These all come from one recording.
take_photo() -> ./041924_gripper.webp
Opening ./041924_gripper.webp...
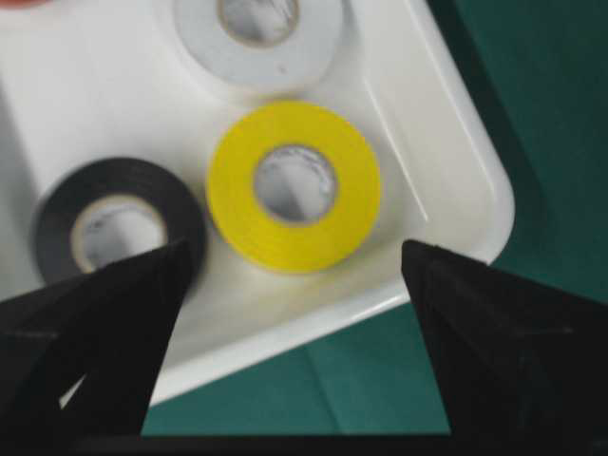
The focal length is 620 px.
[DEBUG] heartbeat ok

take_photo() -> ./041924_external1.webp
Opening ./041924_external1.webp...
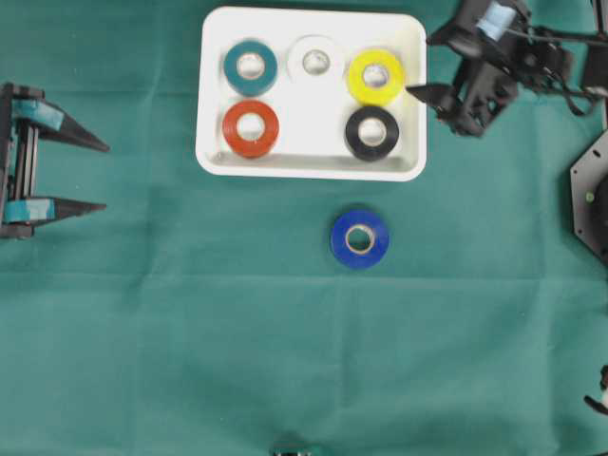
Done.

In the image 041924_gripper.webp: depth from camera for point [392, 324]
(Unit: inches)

approximately 10.9 inches

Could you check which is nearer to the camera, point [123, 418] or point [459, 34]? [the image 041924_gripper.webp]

point [123, 418]

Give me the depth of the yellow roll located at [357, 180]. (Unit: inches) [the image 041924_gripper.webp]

approximately 10.5 inches

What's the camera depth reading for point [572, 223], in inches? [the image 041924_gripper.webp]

approximately 11.5 inches

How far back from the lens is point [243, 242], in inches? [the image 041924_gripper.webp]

approximately 10.1 inches

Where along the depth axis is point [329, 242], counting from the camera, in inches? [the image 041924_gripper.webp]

approximately 10.2 inches

